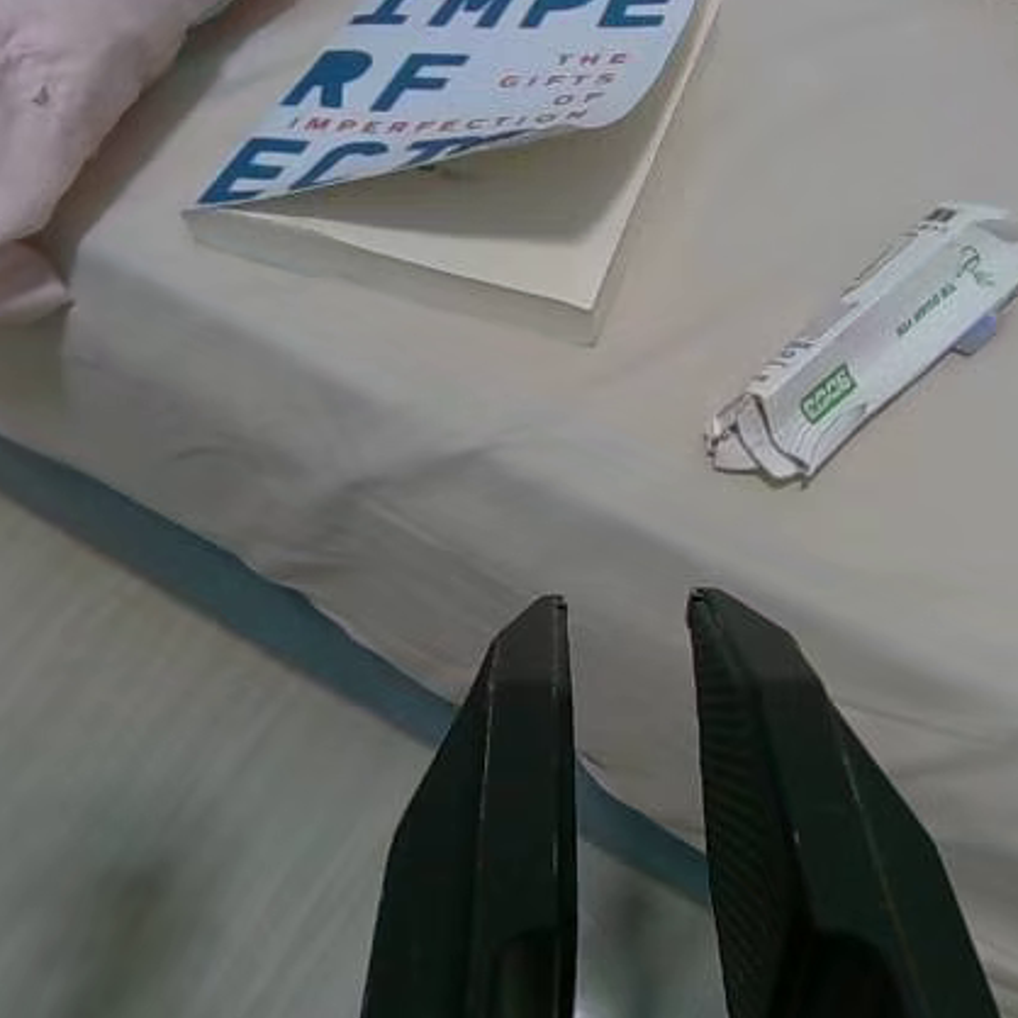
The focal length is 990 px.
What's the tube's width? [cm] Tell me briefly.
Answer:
I'd estimate 3.3 centimeters.
